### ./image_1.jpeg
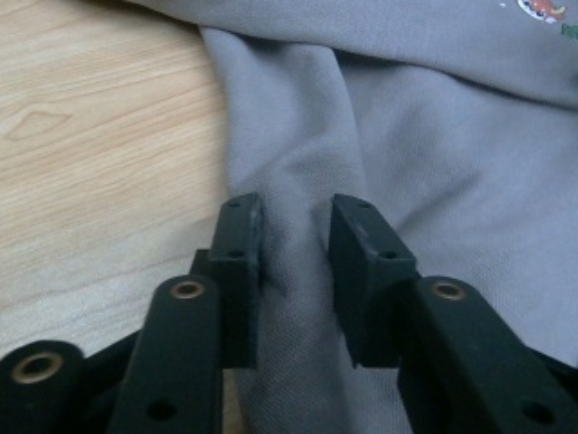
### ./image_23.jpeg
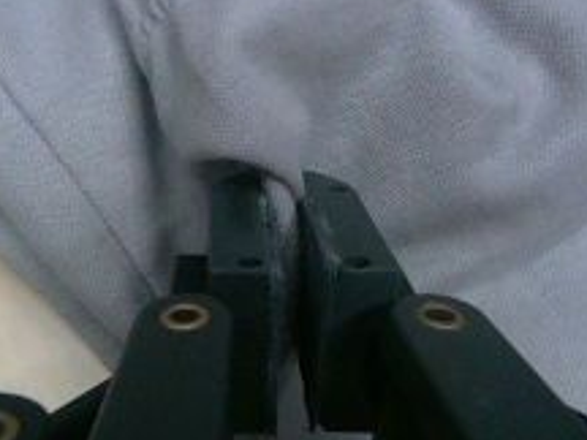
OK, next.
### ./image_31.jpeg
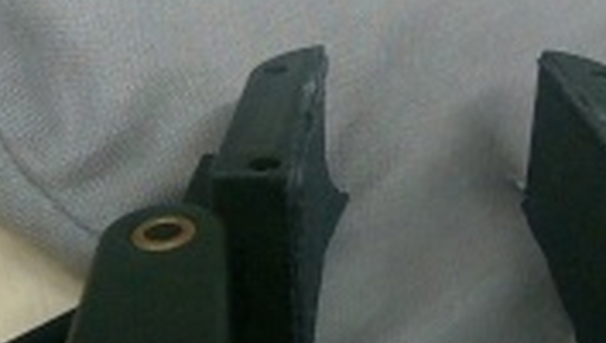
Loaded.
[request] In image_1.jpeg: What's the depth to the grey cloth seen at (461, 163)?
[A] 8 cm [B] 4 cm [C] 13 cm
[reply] [C]
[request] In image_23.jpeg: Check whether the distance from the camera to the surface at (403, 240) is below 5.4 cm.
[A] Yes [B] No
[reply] [B]
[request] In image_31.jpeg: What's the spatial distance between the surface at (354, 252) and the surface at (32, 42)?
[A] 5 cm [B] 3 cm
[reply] [A]
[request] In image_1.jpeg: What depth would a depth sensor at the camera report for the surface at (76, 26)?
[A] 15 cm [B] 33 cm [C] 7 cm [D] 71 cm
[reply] [A]
